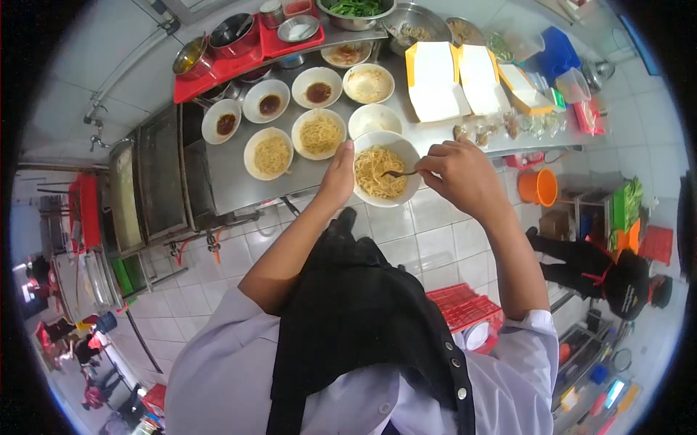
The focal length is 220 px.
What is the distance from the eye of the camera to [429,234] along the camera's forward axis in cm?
156.5

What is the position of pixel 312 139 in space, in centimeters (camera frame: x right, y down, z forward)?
(-12.2, -25.4, 61.1)

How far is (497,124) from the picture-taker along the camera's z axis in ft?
2.066

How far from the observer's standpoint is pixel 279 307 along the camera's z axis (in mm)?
313

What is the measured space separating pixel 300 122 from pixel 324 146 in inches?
4.06

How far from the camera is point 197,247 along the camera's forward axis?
5.046ft

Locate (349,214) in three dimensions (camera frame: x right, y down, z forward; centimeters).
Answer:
(-3.2, -8.3, 153.9)

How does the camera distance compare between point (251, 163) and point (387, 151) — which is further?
point (251, 163)

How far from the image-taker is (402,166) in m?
0.443

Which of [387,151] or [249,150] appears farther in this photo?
[249,150]

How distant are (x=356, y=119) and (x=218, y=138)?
0.449 metres

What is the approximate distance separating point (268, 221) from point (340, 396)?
1.536 m

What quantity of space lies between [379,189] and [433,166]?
0.136m

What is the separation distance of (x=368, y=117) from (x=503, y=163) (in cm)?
147.2

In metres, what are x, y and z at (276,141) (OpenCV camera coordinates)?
(-0.229, -0.250, 0.600)

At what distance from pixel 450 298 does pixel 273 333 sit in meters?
1.406

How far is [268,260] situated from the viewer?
0.387m

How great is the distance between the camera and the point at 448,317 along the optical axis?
47.12 inches

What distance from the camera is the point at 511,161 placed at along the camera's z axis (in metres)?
1.467

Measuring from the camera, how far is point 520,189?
1523mm
